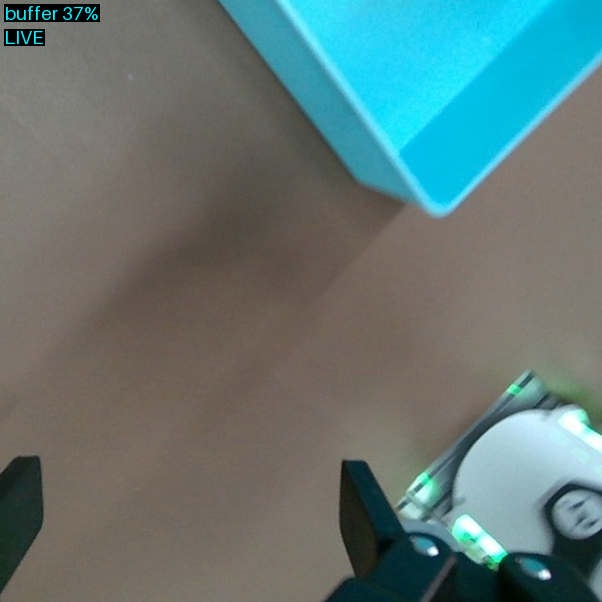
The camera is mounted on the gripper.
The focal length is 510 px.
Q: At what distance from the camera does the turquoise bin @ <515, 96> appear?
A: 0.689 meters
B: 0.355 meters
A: B: 0.355 meters
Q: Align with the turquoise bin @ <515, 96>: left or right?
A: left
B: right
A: B: right
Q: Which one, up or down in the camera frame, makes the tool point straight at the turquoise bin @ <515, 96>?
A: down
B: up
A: B: up
